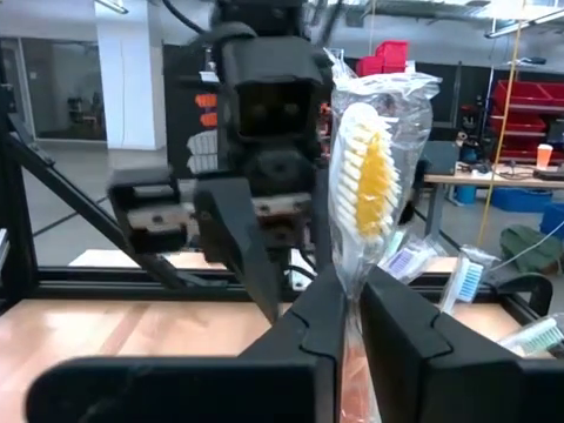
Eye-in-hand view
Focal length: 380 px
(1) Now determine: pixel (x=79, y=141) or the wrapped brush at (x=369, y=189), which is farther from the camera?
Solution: Pixel (x=79, y=141), I'd say.
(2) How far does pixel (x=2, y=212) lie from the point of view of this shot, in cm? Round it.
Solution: Pixel (x=2, y=212) sits about 54 cm away.
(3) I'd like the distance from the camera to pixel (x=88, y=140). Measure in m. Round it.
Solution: I'd say 5.20 m.
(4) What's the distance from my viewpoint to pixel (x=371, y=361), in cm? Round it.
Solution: The depth is 9 cm.
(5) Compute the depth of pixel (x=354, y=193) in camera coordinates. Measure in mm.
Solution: 85 mm.
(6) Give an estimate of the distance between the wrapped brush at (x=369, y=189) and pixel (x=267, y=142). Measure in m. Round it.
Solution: Somewhere around 0.15 m.
